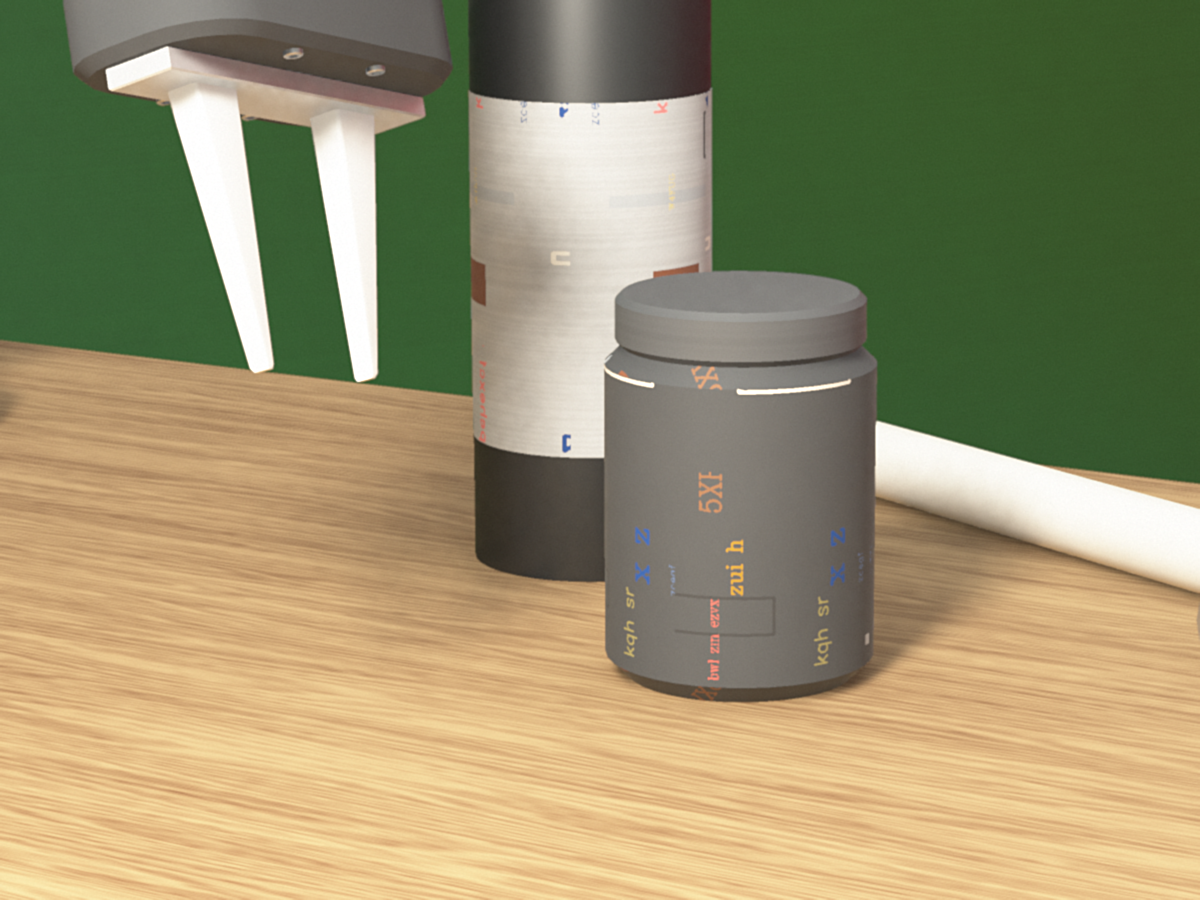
Query: If I'm looking through this camera, how far away is the spot at pixel (502, 406)? Reply in plain English.
Result: 43.4 in.
Query: the depth at the jar near (740, 485)? Reply in plain English.
Result: 37.7 in or so.
Query: Which is closer: the spot at pixel (808, 81), the spot at pixel (975, 474)? Reply in plain English.
Result: The spot at pixel (975, 474).
Query: So how far is the spot at pixel (975, 474) from the jar near (740, 485)? Reply in plain English.
Result: ~8.4 in
